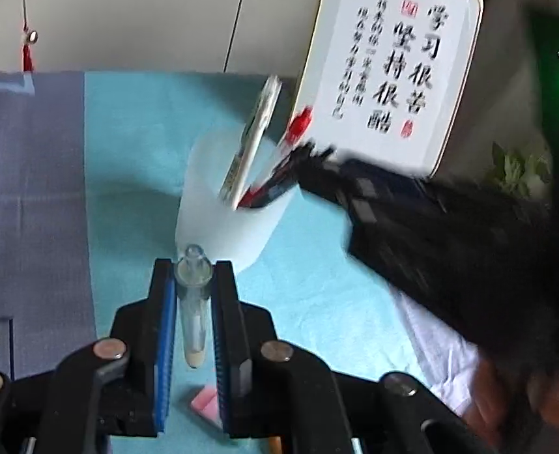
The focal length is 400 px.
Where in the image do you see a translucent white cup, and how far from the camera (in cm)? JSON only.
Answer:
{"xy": [228, 215], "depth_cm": 25.4}

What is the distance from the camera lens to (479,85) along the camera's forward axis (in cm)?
83.9

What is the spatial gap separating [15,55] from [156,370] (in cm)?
69.7

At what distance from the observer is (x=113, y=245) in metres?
0.300

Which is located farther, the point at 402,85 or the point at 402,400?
the point at 402,85

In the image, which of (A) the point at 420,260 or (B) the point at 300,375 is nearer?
(B) the point at 300,375

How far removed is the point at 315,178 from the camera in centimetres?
20.1

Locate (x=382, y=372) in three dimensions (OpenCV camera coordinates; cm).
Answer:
(8.9, 12.1, 31.2)

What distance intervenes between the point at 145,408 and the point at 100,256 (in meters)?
0.247

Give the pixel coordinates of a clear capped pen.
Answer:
[195,312]

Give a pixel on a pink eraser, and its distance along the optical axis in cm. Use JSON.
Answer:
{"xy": [204, 402], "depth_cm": 24.8}

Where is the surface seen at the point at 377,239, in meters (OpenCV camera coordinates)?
(0.032, 0.005, 0.128)

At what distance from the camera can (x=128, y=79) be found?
1.383ft

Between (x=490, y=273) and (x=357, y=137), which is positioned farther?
(x=357, y=137)

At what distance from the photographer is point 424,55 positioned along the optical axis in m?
0.390

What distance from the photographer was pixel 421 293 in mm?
118

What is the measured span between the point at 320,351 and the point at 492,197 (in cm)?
18.4

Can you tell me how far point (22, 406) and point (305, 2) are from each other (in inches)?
28.40

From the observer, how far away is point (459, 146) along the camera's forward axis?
0.921 m

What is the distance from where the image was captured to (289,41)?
0.692 m
